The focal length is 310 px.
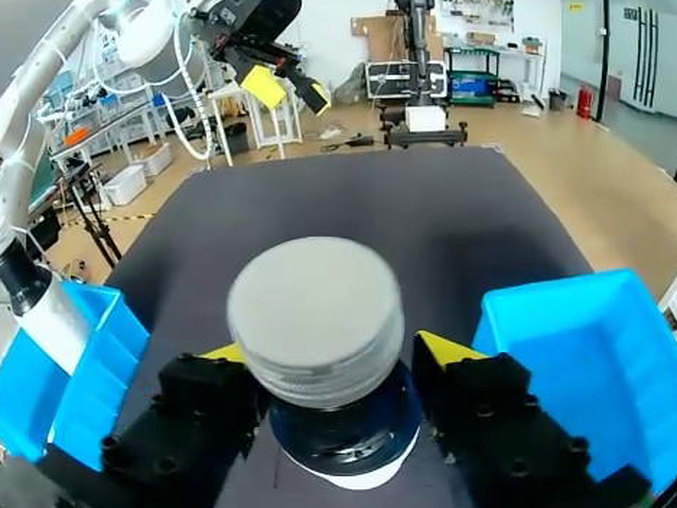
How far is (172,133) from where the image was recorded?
3.890 metres

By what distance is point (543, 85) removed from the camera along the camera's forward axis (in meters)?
3.273

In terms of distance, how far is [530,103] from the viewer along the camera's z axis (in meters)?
3.117

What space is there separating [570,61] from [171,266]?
16.897 ft

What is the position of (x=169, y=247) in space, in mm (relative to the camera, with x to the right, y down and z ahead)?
(-262, -5, 422)

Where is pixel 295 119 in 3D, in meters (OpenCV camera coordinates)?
(-0.433, -1.291, 2.725)

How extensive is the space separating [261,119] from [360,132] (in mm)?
1050

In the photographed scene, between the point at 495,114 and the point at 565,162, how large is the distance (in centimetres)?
125.9

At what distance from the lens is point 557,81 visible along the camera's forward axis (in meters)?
3.247

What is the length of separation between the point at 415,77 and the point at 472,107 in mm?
1547

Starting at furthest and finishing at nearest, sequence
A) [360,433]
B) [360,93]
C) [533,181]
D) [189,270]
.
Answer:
[360,93] → [533,181] → [189,270] → [360,433]

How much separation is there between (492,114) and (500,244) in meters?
3.360

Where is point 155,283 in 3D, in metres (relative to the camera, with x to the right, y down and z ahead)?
(-0.252, 0.045, 0.365)

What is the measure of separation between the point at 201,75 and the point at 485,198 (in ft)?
1.717

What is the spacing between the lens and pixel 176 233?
1.477 ft

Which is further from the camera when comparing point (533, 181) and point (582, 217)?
point (533, 181)

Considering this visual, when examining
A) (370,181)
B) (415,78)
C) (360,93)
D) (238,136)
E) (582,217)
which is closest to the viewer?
(370,181)

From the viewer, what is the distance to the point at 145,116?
2.694 m

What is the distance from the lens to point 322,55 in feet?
11.298

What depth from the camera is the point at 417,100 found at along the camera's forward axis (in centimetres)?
217.6

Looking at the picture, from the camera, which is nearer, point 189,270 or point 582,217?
point 189,270

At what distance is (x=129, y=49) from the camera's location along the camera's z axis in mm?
289

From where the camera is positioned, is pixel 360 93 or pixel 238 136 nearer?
pixel 238 136
